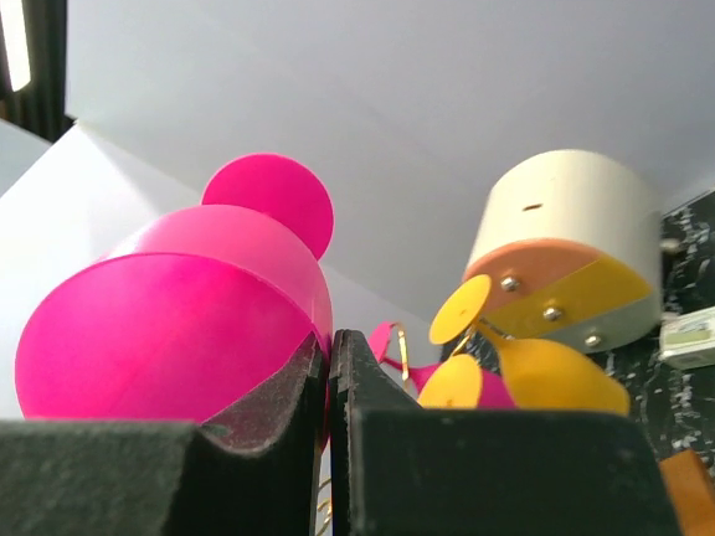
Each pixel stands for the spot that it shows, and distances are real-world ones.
Measured point to point, the spot at x=291, y=330 and the spot at x=672, y=406 are 588mm apart.
The real-world distance between the spot at x=60, y=338 and the spot at x=705, y=82 is approximately 751mm.
The camera sees the spot at x=291, y=330 at a depth of 143mm.
Of the spot at x=672, y=406 and the spot at x=155, y=321, the lower depth value goes to the spot at x=155, y=321.
In the real scene, the spot at x=592, y=387 and the spot at x=412, y=491 are separated by 427mm, point to point.
The z-distance from the camera to the spot at x=592, y=387 is 404mm.
Of the spot at x=412, y=491 and the spot at x=60, y=338, the one with the larger depth is the spot at x=60, y=338.
The spot at x=705, y=82 appears at a camera distance of 613mm.
